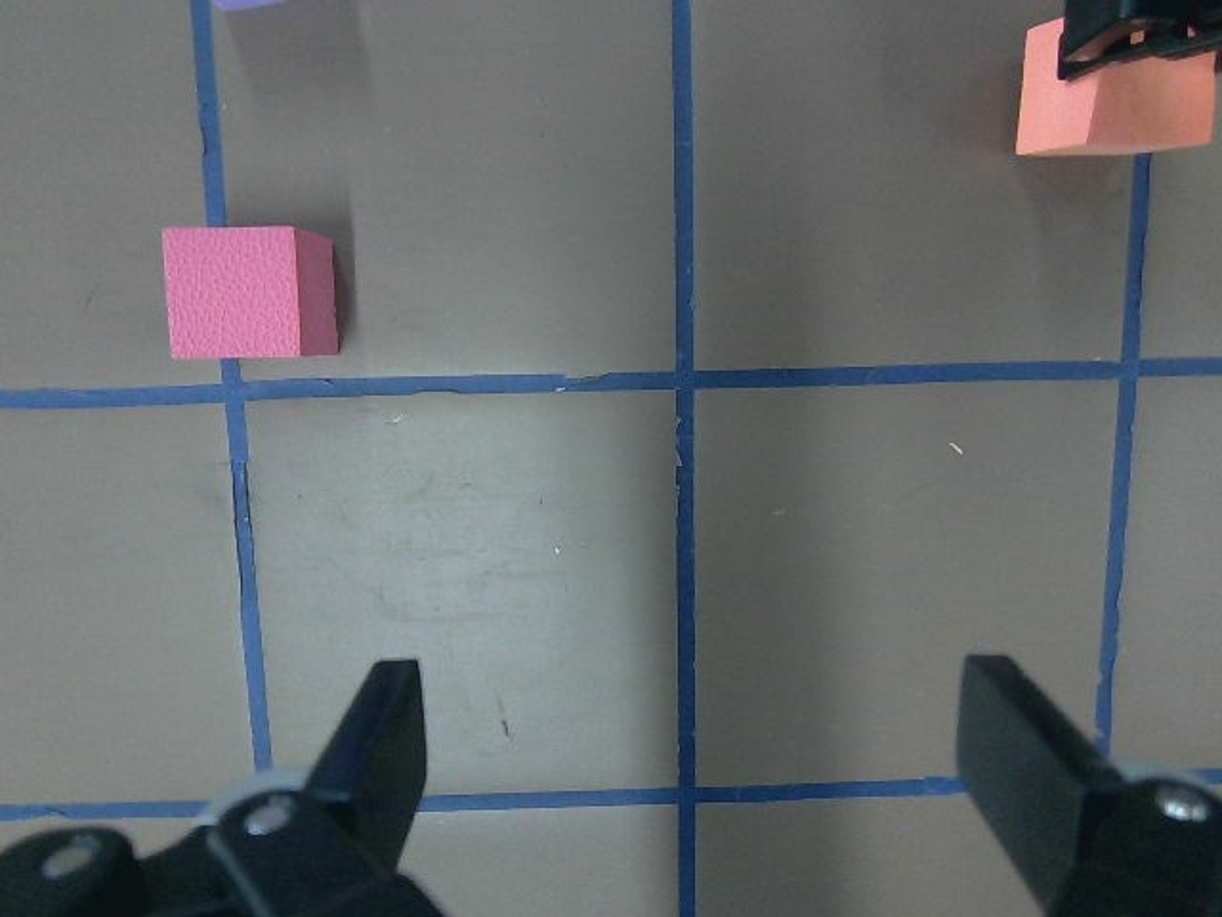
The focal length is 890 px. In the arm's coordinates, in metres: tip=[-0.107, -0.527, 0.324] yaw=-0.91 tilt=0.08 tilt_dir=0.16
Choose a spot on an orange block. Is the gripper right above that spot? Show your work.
Orange block: at (1142, 106)
Where the gripper would land: (637, 446)
Error right in the picture ≈ 0.227 m
Error up in the picture ≈ 0.159 m
Picture right, in the arm's axes = (cos(yaw), sin(yaw)) = (cos(-0.91), sin(-0.91)) = (0.614, -0.790)
Picture up, in the arm's axes = (-sin(yaw), cos(yaw)) = (0.790, 0.614)
Move = error right × picture right + error up × picture up = 0.227 × (0.614, -0.790) + 0.159 × (0.790, 0.614) = (0.265, -0.082) m
New position = tip + move = (-0.107, -0.527) + (0.265, -0.082) = (0.158, -0.609) m
Length of the move = √(0.265² + (-0.082)²) = 0.277 m
Lined up (within 0.02 m)? 0.277 ≥ 0.02, so no
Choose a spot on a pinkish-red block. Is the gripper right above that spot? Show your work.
Pinkish-red block: at (249, 287)
Where the gripper would land: (637, 446)
Error right in the picture ≈ -0.178 m
Error up in the picture ≈ 0.084 m
Picture right, in the arm's axes = (cos(yaw), sin(yaw)) = (cos(-0.91), sin(-0.91)) = (0.614, -0.790)
Picture up, in the arm's axes = (-sin(yaw), cos(yaw)) = (0.790, 0.614)
Move = error right × picture right + error up × picture up = -0.178 × (0.614, -0.790) + 0.084 × (0.790, 0.614) = (-0.043, 0.192) m
New position = tip + move = (-0.107, -0.527) + (-0.043, 0.192) = (-0.150, -0.335) m
Length of the move = √((-0.043)² + 0.192²) = 0.197 m
Lined up (within 0.02 m)? 0.197 ≥ 0.02, so no
